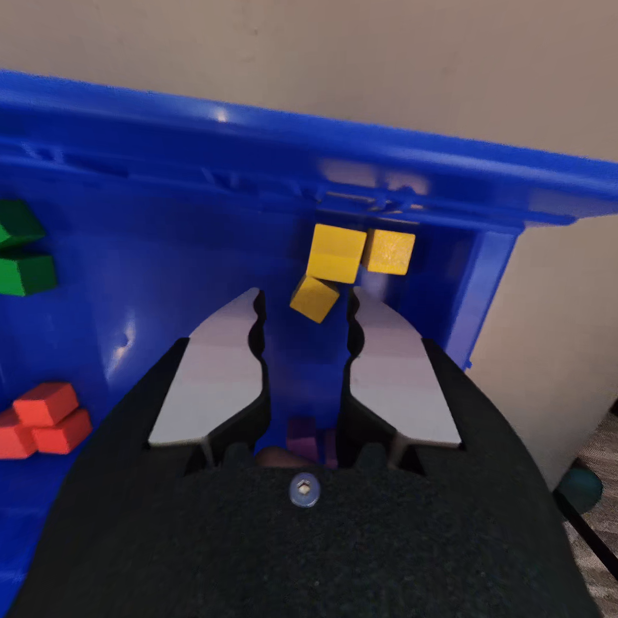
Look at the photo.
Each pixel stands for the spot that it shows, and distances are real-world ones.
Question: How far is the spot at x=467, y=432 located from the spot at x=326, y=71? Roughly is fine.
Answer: 6 inches

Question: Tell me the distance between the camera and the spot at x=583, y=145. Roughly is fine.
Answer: 5 inches

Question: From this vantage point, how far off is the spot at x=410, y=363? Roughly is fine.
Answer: 3 inches

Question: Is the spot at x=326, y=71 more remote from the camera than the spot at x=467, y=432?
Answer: Yes

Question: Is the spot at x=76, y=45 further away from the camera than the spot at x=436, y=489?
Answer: Yes

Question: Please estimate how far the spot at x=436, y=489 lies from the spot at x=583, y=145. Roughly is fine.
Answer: 7 inches

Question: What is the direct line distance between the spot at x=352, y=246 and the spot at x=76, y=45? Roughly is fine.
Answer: 6 inches

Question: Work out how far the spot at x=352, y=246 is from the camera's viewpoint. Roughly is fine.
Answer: 5 inches

